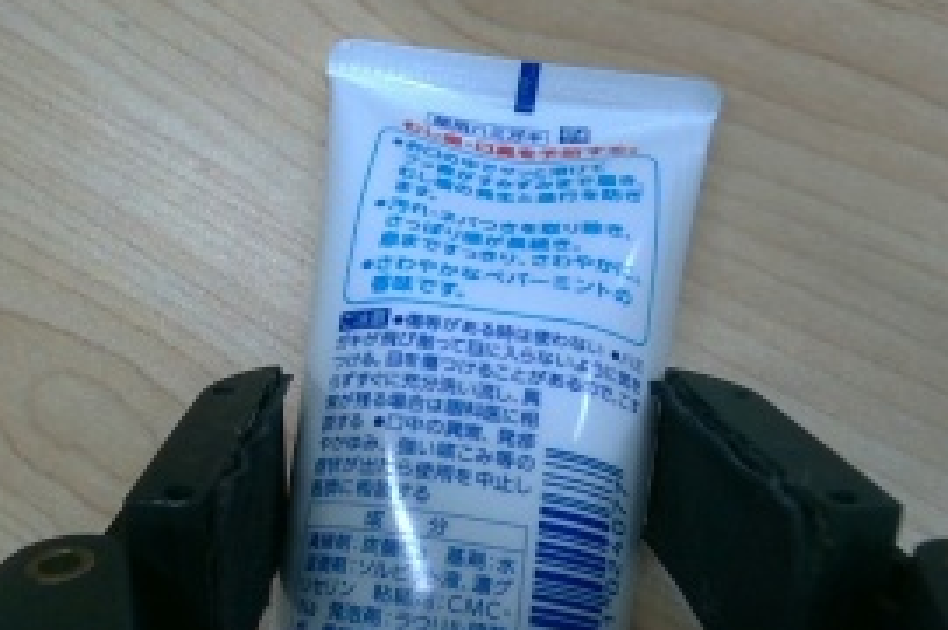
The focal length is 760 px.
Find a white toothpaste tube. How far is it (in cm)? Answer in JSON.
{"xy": [505, 253], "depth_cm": 10.2}
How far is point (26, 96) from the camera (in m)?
0.13
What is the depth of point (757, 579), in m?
0.07
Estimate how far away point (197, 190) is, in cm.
12.8
